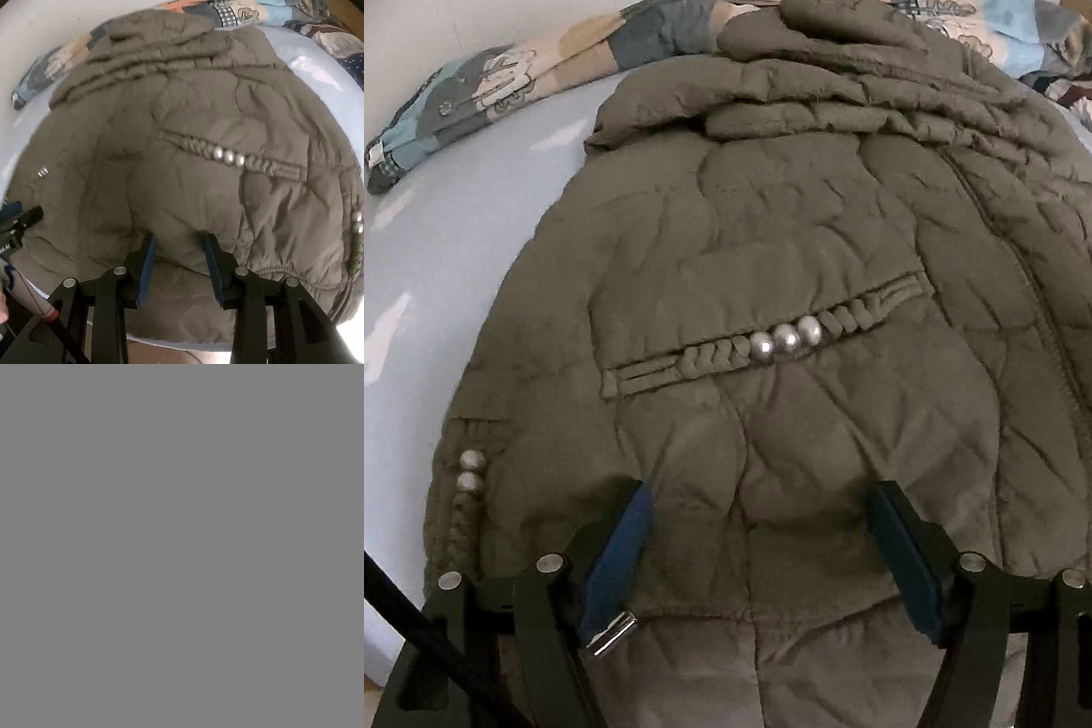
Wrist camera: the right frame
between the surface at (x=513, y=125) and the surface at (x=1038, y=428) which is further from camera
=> The surface at (x=513, y=125).
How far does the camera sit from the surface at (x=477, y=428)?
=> 12.5 centimetres.
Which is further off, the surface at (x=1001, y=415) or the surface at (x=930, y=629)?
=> The surface at (x=1001, y=415).
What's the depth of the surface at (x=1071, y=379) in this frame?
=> 10.5 centimetres.
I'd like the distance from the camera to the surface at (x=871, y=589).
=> 8.7 centimetres.
